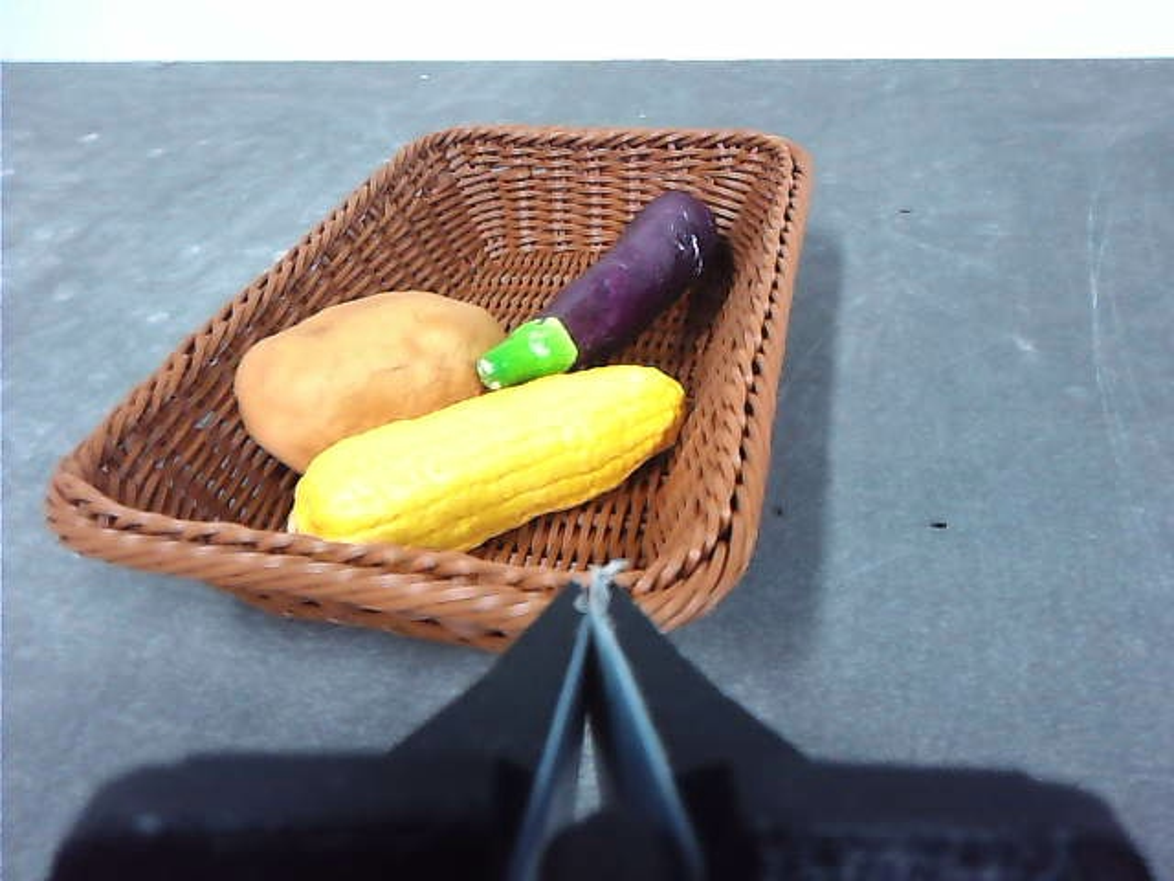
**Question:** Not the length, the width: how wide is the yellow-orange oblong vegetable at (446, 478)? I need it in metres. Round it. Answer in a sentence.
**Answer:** From the image, the width of the yellow-orange oblong vegetable at (446, 478) is estimated at 0.04 metres.

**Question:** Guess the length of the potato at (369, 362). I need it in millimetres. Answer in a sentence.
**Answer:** The real-world length of the potato at (369, 362) comes to approximately 85 millimetres.

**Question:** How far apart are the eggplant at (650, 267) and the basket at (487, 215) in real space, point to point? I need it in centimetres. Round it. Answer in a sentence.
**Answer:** Going straight from the eggplant at (650, 267) to the basket at (487, 215) covers 13 centimetres.

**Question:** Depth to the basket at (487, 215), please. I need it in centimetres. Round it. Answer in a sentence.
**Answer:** The camera is separated from the basket at (487, 215) by 41 centimetres.

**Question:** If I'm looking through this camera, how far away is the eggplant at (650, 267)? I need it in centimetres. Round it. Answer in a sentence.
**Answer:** The camera sees the eggplant at (650, 267) at a depth of 31 centimetres.

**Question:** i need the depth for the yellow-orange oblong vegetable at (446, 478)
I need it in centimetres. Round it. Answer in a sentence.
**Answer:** The z-distance from the camera to the yellow-orange oblong vegetable at (446, 478) is 24 centimetres.

